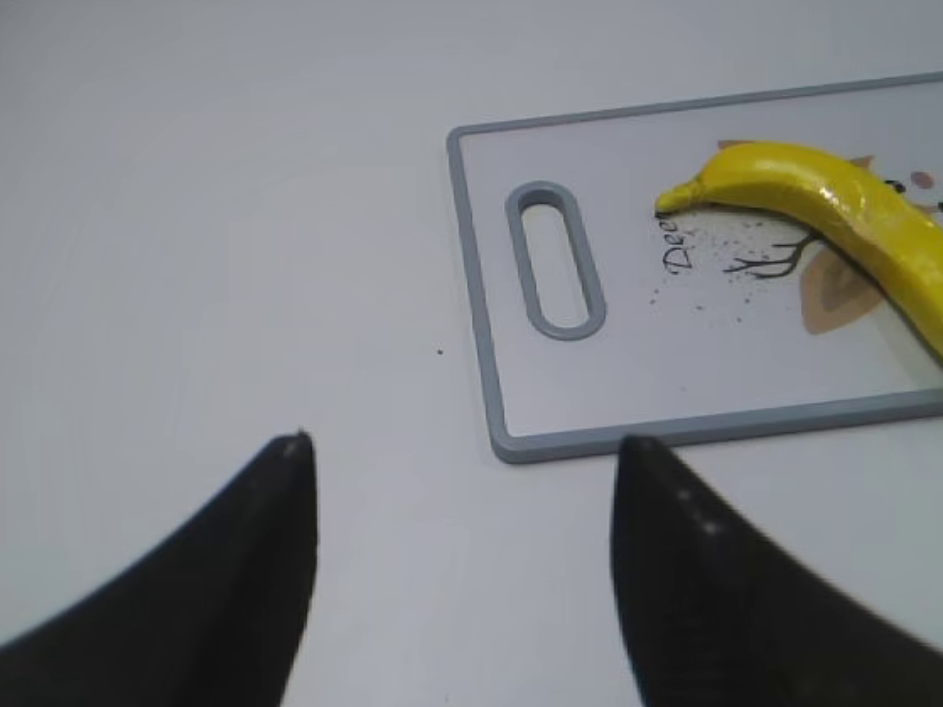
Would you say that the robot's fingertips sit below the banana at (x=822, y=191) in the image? Yes.
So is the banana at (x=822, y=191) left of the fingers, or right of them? Right.
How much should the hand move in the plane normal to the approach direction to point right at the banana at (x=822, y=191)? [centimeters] Right 18.4 cm, then down 3.4 cm.
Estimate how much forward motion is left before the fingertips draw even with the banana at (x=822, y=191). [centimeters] 31.0 cm.
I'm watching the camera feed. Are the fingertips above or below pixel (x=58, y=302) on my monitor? Below.
